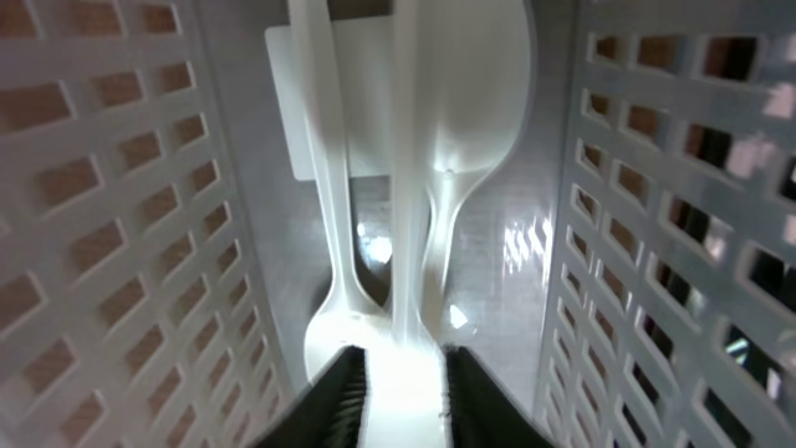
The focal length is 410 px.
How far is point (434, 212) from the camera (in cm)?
13.8
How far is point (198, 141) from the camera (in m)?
0.130
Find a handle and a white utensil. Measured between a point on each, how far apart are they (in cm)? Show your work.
Handle: pixel (311, 24), depth ≈ 11.2 cm
White utensil: pixel (350, 322), depth ≈ 15.9 cm
Offset in the image plane ≈ 9.5 cm
Depth offset = 15.9 - 11.2 = 4.7 cm
Distance = √(offset in the image plane² + depth offset²) = √(9.5² + 4.7²) = 10.6 cm
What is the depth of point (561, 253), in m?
0.142
